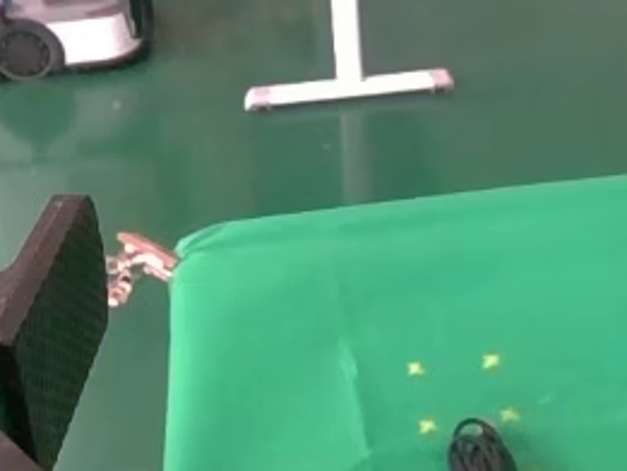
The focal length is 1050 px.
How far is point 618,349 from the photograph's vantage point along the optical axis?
807mm

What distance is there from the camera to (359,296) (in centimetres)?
88.3

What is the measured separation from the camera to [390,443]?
75.6 cm

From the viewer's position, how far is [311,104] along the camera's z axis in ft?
4.073

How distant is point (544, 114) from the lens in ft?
3.841

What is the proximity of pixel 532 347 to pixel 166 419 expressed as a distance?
285 millimetres

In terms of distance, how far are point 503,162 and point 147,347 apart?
0.432 meters

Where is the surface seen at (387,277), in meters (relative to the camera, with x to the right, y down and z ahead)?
(0.064, 0.035, 0.898)

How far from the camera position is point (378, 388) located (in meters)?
0.799

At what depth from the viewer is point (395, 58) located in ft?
4.301

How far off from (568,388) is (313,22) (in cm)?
78.2

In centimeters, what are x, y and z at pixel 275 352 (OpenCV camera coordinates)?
(-3.0, 9.1, 84.0)

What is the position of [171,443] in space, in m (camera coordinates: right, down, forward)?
(-0.102, 0.149, 0.777)

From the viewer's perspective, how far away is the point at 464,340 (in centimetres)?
83.1

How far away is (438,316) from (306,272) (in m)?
0.127

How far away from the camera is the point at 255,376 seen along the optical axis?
0.819 m
